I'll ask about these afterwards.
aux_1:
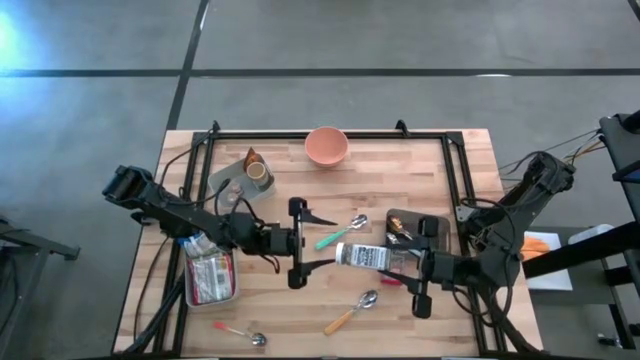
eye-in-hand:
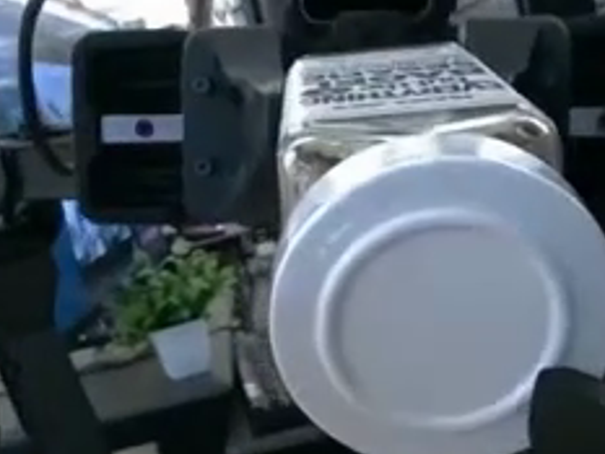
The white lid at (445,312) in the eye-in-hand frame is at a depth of 103 millimetres.
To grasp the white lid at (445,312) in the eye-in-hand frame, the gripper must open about 43 millimetres.
